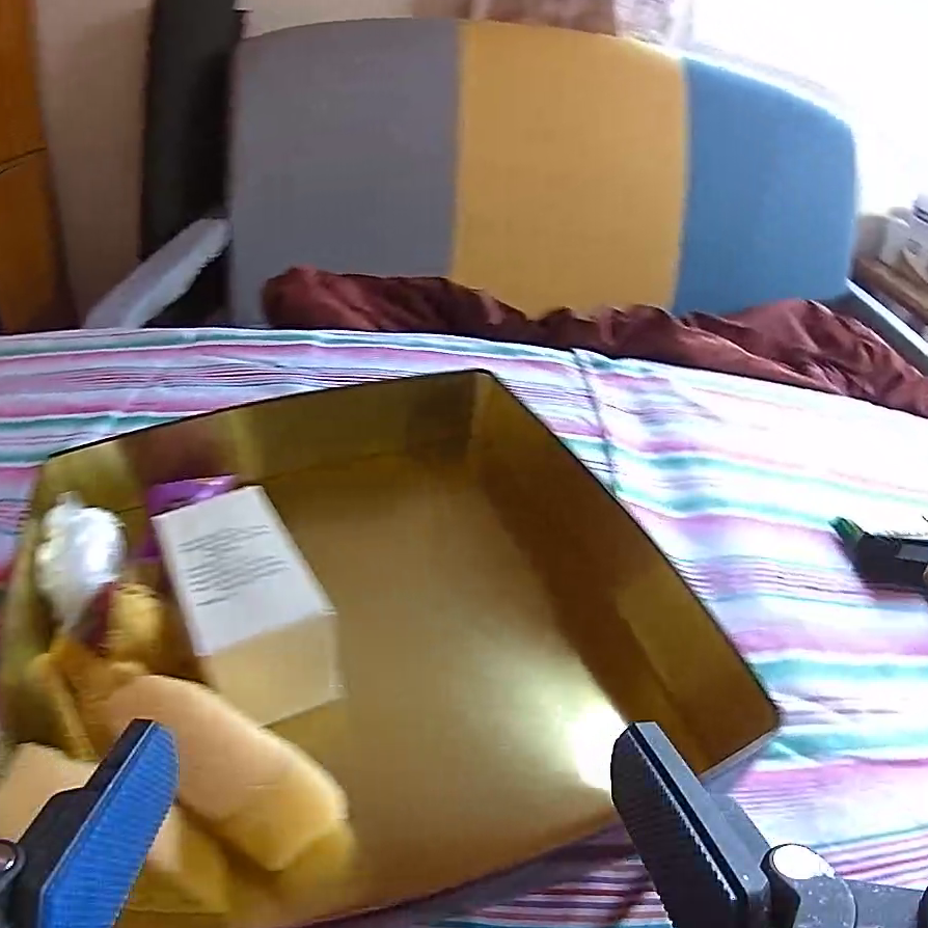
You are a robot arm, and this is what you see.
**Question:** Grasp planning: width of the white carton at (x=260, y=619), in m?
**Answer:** I'd put it at 0.053m.

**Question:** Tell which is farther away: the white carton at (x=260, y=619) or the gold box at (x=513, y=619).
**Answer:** It's the gold box.

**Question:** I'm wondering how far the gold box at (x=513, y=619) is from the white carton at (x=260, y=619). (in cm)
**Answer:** That's roughly 12.9cm.

